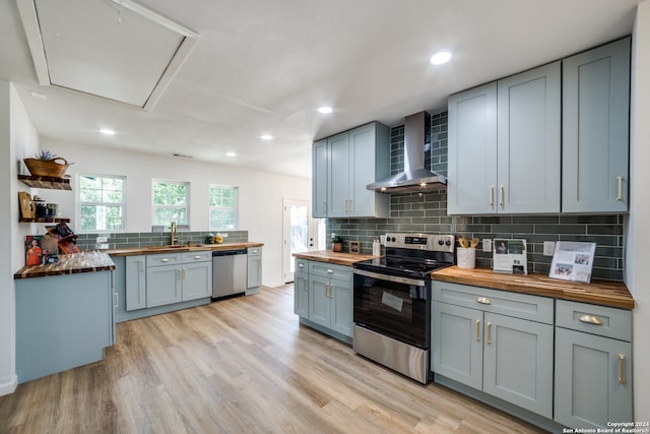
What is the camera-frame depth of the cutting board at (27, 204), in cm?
237.1
